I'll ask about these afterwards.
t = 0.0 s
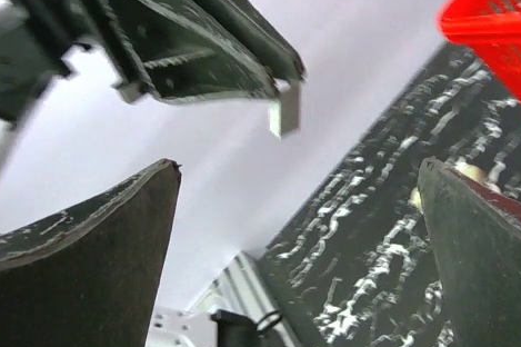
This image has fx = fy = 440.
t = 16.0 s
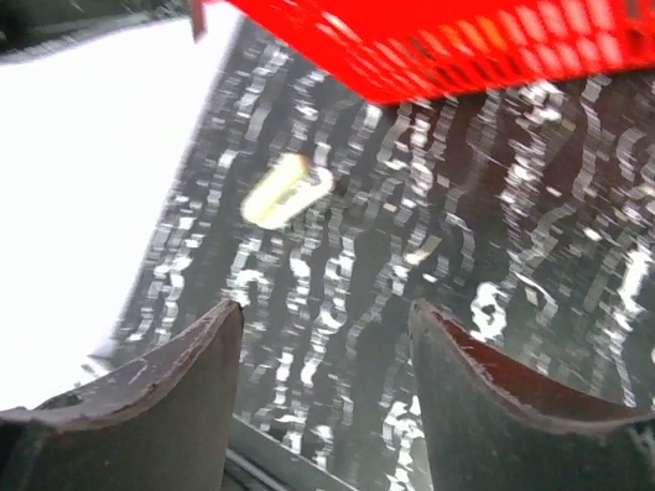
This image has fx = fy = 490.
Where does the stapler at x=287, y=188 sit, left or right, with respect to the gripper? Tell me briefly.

Measured against the claw, the stapler at x=287, y=188 lies left.

